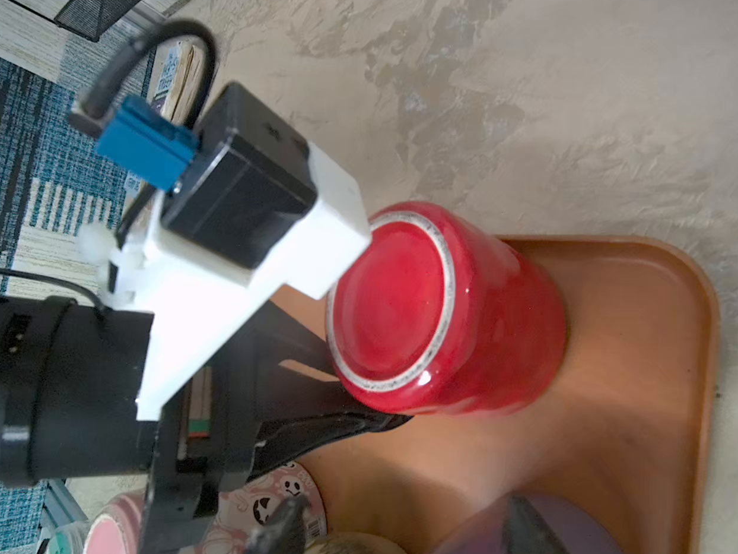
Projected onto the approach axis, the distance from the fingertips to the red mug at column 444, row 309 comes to 2.5 inches.
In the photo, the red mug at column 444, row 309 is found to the right of the gripper.
